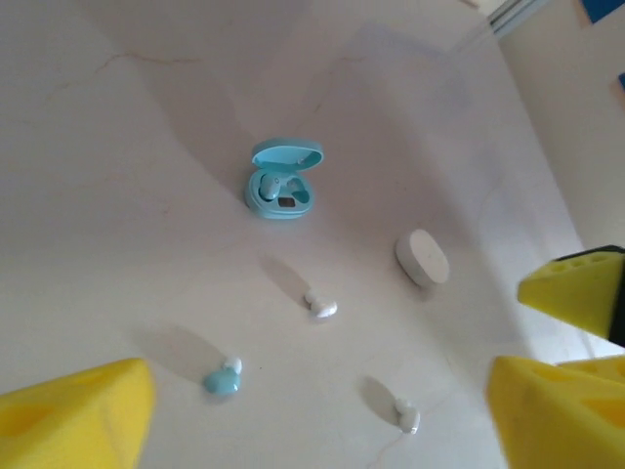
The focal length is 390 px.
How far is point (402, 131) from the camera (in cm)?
46.3
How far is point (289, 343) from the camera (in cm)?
28.6
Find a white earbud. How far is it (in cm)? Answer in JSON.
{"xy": [322, 307], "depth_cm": 29.9}
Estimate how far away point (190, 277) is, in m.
0.26
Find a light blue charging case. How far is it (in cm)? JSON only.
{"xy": [280, 158], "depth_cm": 29.9}
